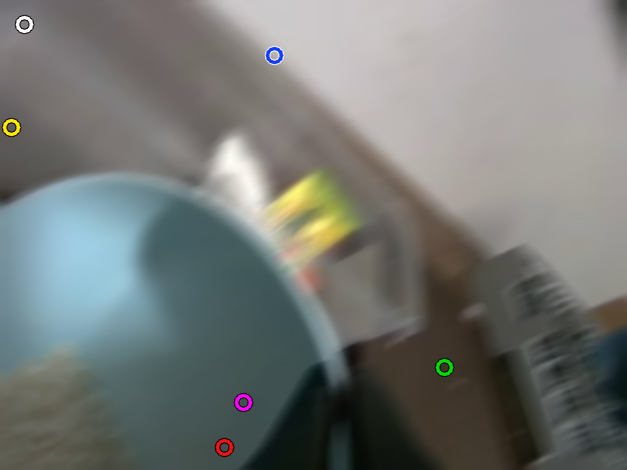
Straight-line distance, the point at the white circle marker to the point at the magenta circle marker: 28.9 centimeters.
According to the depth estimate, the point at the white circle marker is 28.1 centimeters from the camera.
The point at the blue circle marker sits 55.1 centimeters from the camera.
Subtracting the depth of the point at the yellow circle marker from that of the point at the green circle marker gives 23.6 centimeters.
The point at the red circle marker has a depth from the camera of 12.7 centimeters.
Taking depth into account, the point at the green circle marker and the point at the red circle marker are 40.9 centimeters apart.
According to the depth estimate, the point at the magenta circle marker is 12.8 centimeters from the camera.
